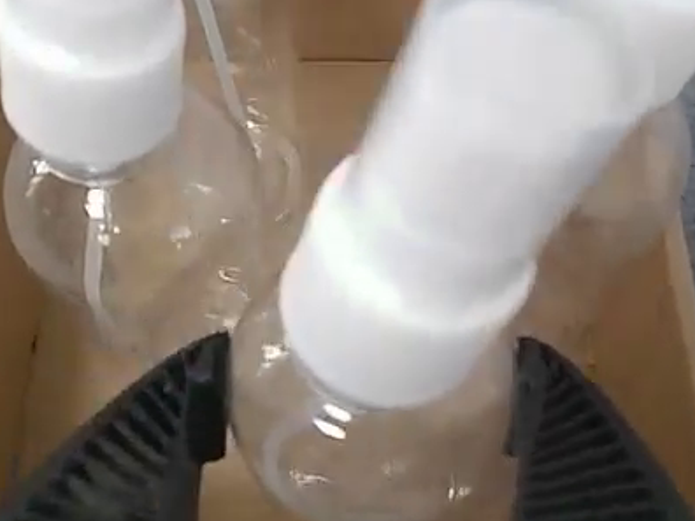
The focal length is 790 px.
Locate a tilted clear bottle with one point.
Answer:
(371, 460)

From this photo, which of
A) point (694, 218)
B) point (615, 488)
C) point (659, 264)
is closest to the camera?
point (615, 488)

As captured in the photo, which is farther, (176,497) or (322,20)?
(322,20)

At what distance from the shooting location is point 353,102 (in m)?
0.237

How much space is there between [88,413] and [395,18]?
0.449 feet

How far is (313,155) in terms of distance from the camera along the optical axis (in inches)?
9.04

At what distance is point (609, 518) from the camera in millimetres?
91

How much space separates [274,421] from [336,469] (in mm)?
10

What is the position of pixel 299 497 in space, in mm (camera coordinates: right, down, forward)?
(-7, 33, 113)

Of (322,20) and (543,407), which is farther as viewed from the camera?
(322,20)

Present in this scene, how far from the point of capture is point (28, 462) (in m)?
0.194

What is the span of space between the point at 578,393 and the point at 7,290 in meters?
0.136

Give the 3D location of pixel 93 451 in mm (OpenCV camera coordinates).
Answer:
(-31, 24, 99)

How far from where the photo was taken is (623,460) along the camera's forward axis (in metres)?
0.099

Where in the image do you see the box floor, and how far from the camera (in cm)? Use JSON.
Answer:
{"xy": [336, 128], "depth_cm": 23.3}

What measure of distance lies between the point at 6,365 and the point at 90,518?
0.112 meters

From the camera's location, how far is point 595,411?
10.8 centimetres

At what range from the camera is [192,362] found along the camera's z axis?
0.376 feet

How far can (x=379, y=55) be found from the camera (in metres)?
0.241
